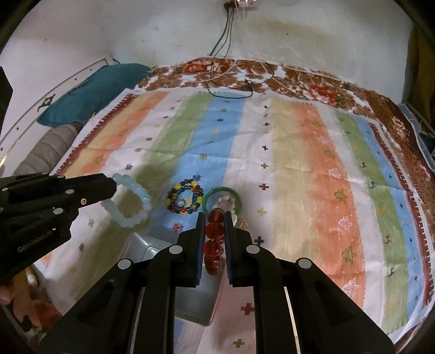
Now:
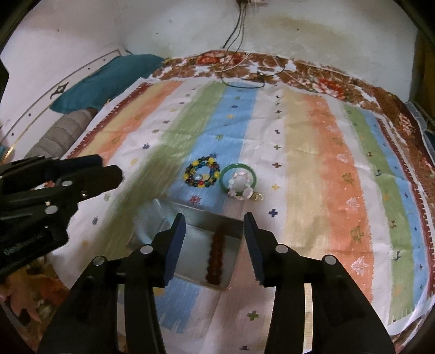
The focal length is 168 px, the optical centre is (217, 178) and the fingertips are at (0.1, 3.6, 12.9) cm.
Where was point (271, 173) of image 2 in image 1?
[257, 196]
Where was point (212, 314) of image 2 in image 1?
[197, 342]
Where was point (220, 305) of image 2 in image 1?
[205, 335]
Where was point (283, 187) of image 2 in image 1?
[270, 212]
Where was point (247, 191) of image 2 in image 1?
[232, 218]
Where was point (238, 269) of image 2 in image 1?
[220, 305]
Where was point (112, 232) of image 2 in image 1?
[98, 261]
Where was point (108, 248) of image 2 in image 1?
[94, 278]
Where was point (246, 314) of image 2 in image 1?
[232, 342]
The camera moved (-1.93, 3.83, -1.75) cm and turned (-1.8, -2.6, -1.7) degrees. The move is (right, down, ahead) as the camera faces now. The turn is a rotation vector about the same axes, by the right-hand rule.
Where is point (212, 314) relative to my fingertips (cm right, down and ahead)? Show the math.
Match in image 1: (197, 342)
Lens distortion: too large to triangulate
Depth by eye ≈ 17.4 cm
Right of the camera ≈ -0.7 cm
Down from the camera ≈ 18.6 cm
Offset = (right, down, depth) − fingertips = (-0.7, 18.6, 17.4) − (0.1, 3.6, 12.9) = (-0.8, 15.0, 4.5) cm
Between the fingers? no
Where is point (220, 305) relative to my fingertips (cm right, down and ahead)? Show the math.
Match in image 1: (205, 335)
Lens distortion: too large to triangulate
Depth by eye ≈ 18.5 cm
Right of the camera ≈ 0.5 cm
Down from the camera ≈ 17.7 cm
Offset = (right, down, depth) − fingertips = (0.5, 17.7, 18.5) − (0.1, 3.6, 12.9) = (0.4, 14.1, 5.6) cm
Between the fingers? no
